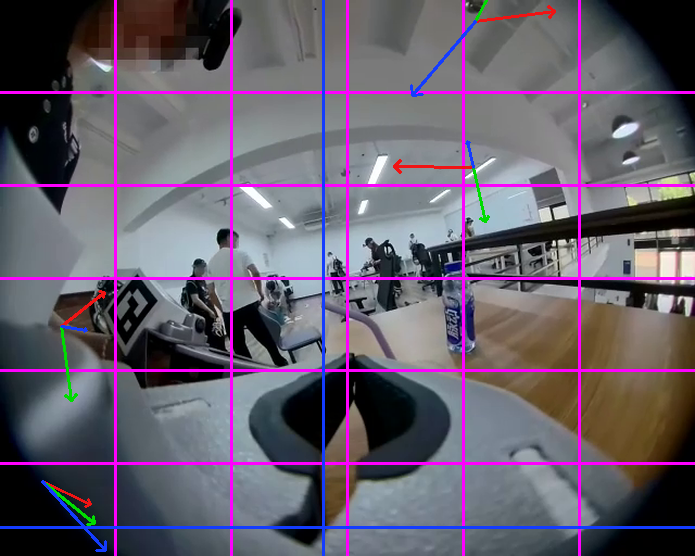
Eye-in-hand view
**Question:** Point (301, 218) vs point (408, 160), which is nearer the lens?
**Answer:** point (408, 160)

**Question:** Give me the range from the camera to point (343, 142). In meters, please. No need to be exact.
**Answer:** roughly 1.3 m

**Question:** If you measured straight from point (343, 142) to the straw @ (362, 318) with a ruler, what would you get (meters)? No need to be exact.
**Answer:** roughly 1.8 m

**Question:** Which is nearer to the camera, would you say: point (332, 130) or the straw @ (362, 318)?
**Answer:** the straw @ (362, 318)

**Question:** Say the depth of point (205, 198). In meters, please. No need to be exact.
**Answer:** roughly 2.9 m

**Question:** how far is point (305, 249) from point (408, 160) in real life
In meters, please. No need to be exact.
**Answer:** roughly 4.2 m

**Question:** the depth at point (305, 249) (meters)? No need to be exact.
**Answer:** roughly 5.6 m

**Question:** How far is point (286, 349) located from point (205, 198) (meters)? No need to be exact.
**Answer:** roughly 3.9 m

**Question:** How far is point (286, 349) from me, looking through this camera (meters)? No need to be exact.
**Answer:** roughly 1.4 m

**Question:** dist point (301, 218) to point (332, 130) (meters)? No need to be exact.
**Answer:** roughly 4.7 m

